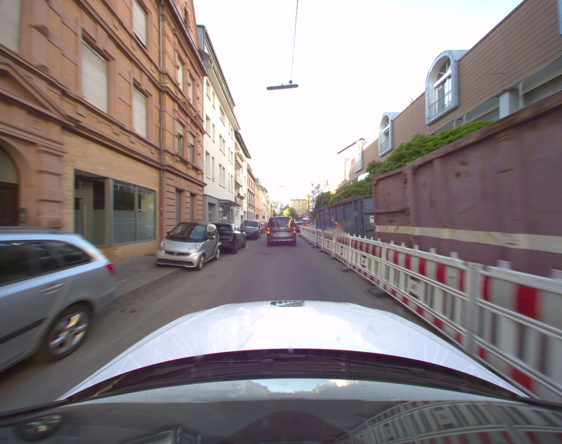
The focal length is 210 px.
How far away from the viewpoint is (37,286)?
6.91 ft

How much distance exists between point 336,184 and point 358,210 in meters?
35.2

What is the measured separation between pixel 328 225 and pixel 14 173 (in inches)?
411

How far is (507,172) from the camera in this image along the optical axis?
2246 mm

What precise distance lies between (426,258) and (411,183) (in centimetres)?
154

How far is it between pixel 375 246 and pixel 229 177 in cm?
2176

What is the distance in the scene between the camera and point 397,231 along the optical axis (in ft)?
15.1

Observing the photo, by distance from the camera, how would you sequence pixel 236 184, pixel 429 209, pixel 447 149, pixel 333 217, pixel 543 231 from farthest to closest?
pixel 236 184, pixel 333 217, pixel 429 209, pixel 447 149, pixel 543 231

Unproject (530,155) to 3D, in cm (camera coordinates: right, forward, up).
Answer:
(234, 201, 62)

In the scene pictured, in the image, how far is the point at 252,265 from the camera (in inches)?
289

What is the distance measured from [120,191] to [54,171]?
1092 cm

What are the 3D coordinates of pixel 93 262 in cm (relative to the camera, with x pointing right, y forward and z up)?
(-261, 287, -57)

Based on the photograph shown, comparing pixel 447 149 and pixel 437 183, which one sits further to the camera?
pixel 437 183

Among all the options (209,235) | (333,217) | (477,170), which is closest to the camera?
(477,170)

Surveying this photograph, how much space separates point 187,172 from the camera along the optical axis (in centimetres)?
1249

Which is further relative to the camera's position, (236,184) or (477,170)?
(236,184)

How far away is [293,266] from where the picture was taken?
23.0 ft

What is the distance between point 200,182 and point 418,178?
13098mm

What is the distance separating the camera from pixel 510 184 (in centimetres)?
222

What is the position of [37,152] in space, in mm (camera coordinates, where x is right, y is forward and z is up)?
(-5882, 4998, 1605)

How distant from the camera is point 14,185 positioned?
4.85 m

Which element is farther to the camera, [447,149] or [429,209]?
[429,209]

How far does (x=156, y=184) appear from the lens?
994 cm
